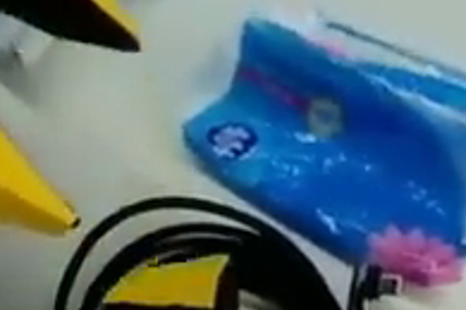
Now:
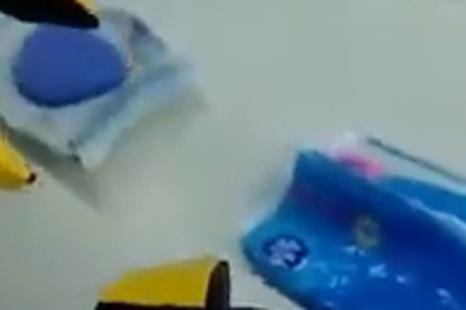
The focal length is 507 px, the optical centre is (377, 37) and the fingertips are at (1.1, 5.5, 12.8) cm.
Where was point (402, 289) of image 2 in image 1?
[365, 182]
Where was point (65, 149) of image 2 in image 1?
[6, 46]
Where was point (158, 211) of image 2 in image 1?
[97, 102]
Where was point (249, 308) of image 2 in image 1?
[191, 200]
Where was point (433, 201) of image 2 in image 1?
[401, 84]
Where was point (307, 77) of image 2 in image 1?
out of view
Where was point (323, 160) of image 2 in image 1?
[275, 33]
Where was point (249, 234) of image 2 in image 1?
[191, 122]
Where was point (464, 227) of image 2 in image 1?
[436, 111]
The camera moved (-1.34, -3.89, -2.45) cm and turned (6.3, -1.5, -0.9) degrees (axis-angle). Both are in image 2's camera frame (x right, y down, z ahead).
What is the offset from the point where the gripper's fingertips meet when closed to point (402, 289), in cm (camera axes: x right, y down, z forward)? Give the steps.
In image 1: (365, 182)
Lens distortion: too large to triangulate
Depth: about 21.6 cm
Right of the camera: about 1.2 cm
Down from the camera: about 11.9 cm
From the fingertips = (right, down, depth) - fingertips = (1.2, 11.9, 21.6) - (1.1, 5.5, 12.8) = (0.1, 6.4, 8.8) cm
Between the fingers? no
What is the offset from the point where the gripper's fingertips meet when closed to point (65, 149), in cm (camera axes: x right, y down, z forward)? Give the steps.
In image 1: (6, 46)
Lens distortion: too large to triangulate
Depth: about 24.6 cm
Right of the camera: about -18.0 cm
Down from the camera: about 6.5 cm
From the fingertips = (right, down, depth) - fingertips = (-18.0, 6.5, 24.6) - (1.1, 5.5, 12.8) = (-19.1, 1.0, 11.8) cm
Between the fingers? no
